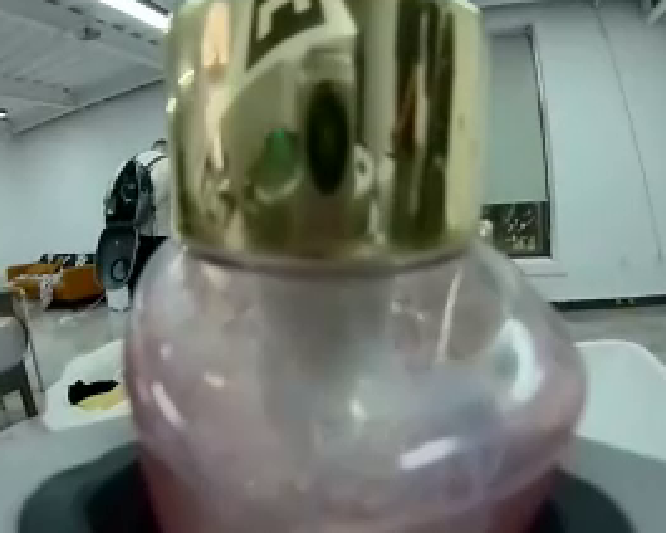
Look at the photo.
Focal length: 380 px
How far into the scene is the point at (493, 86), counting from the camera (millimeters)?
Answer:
roughly 3087mm
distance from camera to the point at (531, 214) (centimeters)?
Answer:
roughly 320.8cm
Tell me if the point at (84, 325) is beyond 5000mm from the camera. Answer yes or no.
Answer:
no
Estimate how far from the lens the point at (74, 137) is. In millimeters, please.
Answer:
roughly 4609mm
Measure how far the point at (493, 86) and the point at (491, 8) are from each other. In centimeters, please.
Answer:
roughly 74.7cm
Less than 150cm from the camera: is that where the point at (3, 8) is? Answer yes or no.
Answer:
no
